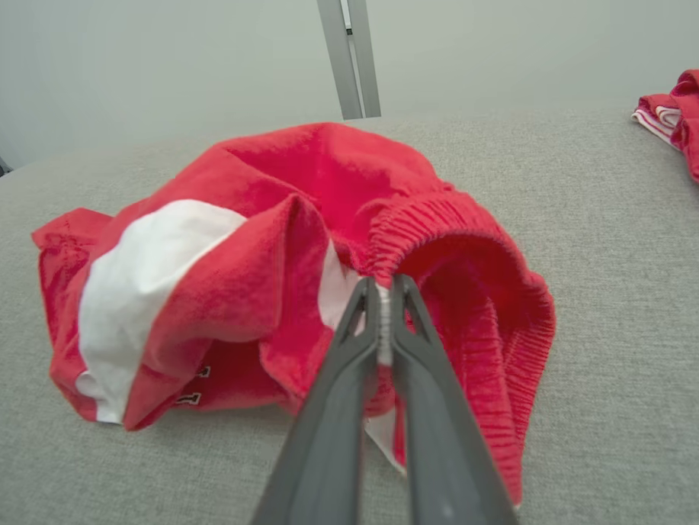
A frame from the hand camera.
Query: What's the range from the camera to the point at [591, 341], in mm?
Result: 162mm
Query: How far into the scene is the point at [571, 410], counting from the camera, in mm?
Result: 144mm
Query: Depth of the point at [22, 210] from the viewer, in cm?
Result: 38.6cm
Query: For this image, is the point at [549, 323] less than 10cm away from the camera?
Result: No
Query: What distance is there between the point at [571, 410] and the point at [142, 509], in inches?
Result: 7.1in
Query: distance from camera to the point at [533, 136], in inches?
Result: 12.0in
